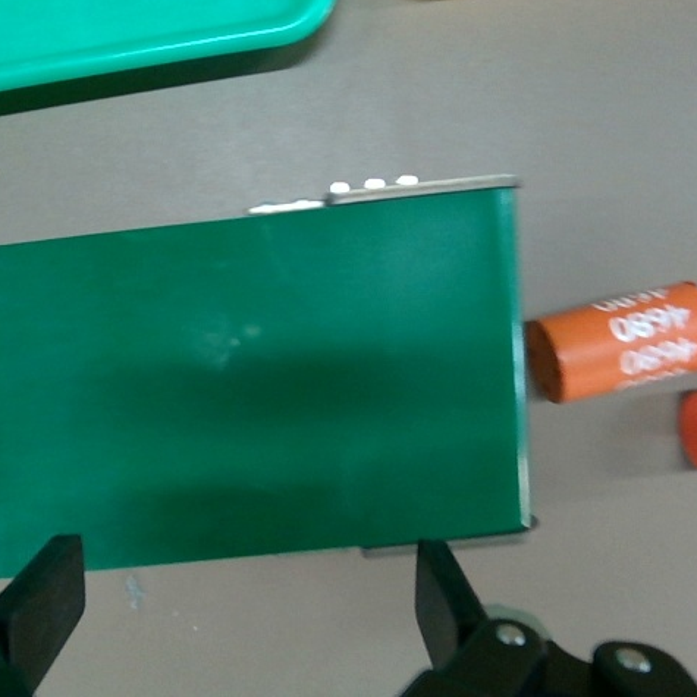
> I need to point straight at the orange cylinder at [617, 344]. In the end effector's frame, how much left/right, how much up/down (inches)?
Go 6.5 inches right and 1.9 inches up.
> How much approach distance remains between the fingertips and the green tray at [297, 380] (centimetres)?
Estimated 8.2 centimetres.
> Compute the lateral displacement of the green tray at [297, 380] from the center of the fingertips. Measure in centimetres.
1.3 centimetres right, more or less.
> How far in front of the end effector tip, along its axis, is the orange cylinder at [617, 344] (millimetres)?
It's 108 millimetres.
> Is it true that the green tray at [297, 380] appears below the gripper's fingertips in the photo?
No.
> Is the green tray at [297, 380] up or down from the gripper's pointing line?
The gripper should go up.
